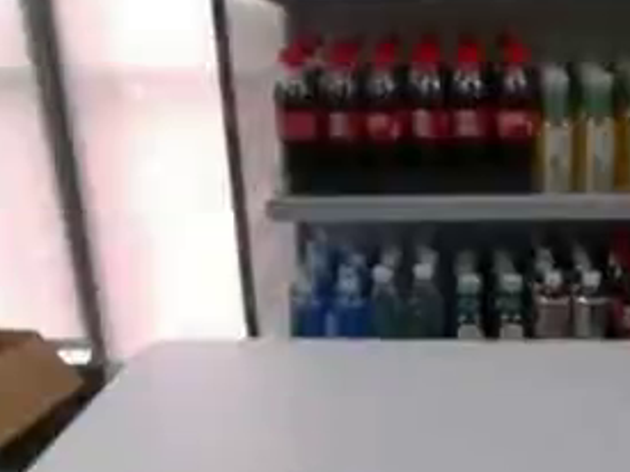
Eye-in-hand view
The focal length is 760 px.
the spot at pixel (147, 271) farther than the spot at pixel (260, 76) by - 0.78 m.
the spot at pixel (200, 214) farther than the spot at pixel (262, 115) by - 0.71 m.
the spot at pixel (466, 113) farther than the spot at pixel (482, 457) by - 0.83 m.
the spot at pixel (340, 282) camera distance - 1.35 m.
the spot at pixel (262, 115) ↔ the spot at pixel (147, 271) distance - 0.91 m.
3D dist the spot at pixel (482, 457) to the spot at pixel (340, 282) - 0.95 m.
